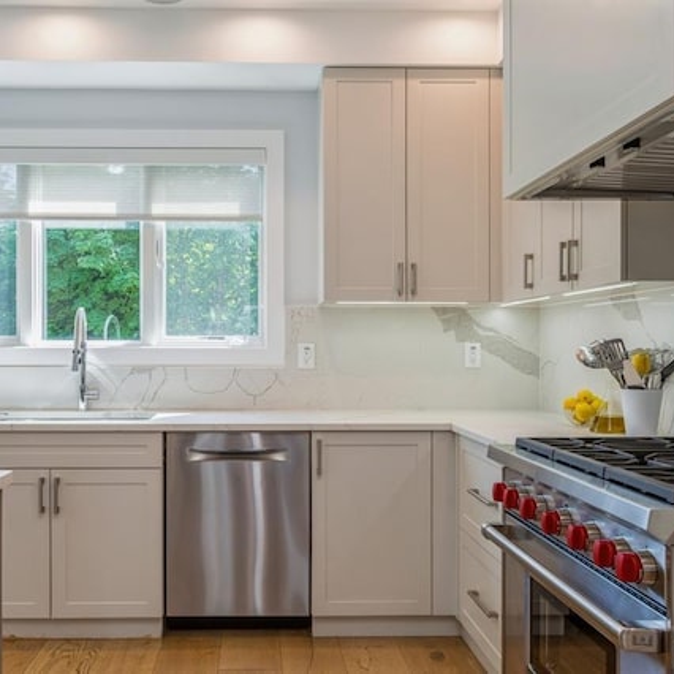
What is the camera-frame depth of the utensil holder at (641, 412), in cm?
244.5
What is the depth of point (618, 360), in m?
2.611
